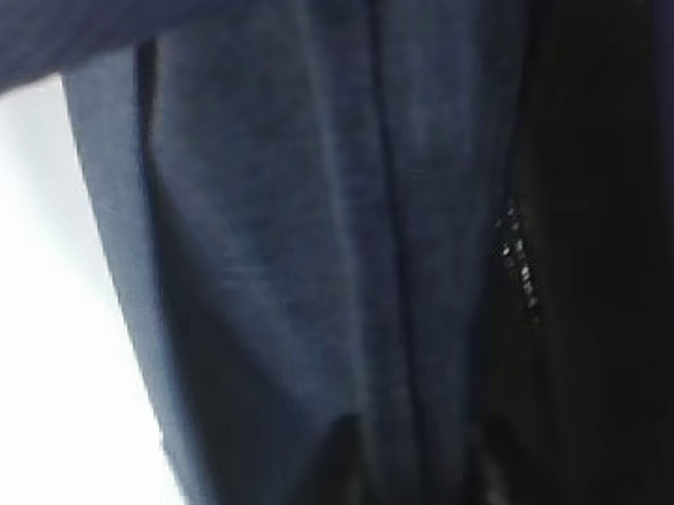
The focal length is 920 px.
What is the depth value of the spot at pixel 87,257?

roughly 28.3 cm

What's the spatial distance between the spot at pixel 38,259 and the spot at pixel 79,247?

roughly 1.2 cm

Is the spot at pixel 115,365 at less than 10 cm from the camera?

no

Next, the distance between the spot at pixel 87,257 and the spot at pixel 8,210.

roughly 2.5 cm

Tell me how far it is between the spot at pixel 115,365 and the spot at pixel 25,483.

roughly 4.4 cm

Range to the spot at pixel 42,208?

roughly 27.8 cm

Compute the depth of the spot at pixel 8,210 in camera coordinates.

roughly 27.6 cm

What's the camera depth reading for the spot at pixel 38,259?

roughly 28.0 cm

